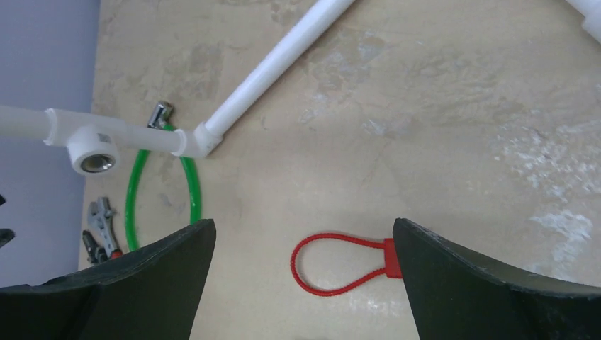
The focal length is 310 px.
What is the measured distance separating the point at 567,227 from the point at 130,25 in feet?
2.254

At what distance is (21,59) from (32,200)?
0.893 ft

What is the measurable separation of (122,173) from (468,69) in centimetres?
54.9

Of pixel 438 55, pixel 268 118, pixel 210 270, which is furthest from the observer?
pixel 210 270

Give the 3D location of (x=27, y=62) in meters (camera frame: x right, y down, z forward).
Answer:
(-0.542, -0.217, 0.593)

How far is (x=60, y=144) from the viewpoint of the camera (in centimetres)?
27.3

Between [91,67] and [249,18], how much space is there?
0.502m

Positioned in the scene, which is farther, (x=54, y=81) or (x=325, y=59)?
(x=54, y=81)

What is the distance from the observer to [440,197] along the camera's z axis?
254 millimetres

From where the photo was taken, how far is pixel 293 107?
342mm

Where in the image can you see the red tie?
(340,263)

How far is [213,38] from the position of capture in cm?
42.5

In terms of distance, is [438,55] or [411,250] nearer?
[411,250]

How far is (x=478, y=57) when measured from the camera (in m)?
0.244

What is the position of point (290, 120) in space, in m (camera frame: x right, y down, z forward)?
(-0.017, -0.059, 0.343)

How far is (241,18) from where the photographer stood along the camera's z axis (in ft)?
1.303

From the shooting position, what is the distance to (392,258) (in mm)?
253

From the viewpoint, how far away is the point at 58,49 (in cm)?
63.1
